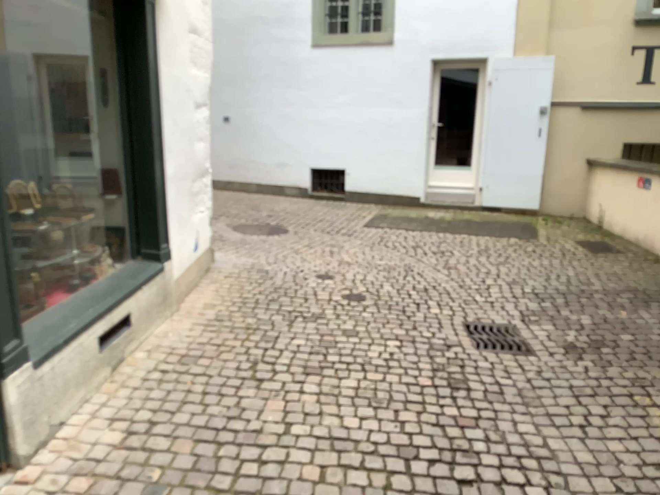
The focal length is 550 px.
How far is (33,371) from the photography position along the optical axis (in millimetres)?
2295

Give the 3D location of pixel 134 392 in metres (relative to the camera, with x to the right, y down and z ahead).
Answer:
(-0.99, 0.75, 2.82)

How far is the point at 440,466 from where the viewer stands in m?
2.34

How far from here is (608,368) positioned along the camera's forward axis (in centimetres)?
335

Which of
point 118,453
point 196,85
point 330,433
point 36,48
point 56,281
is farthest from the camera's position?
point 196,85

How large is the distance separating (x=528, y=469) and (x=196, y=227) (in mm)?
3356

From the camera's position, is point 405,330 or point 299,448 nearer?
point 299,448

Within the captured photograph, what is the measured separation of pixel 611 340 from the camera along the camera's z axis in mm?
3795

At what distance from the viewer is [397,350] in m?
3.52

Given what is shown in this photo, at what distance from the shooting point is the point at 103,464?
2.21 metres

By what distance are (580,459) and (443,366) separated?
100 centimetres

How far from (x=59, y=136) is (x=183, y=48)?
4.01 ft

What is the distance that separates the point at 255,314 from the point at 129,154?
1.41 metres

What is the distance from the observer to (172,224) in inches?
162

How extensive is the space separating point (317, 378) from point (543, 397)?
4.11 ft

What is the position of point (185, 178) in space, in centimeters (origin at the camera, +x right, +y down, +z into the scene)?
(-112, -57, 441)

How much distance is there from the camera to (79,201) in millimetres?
3551

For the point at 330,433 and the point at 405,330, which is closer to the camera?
the point at 330,433

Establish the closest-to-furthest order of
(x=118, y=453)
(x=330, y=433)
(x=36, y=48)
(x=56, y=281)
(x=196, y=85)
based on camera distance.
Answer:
1. (x=118, y=453)
2. (x=330, y=433)
3. (x=56, y=281)
4. (x=36, y=48)
5. (x=196, y=85)

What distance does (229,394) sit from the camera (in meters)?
2.85

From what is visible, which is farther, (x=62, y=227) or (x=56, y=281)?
(x=62, y=227)

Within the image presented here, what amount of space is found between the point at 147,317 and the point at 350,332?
1356 mm

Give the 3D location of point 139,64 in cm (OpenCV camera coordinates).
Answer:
(-117, -116, 345)
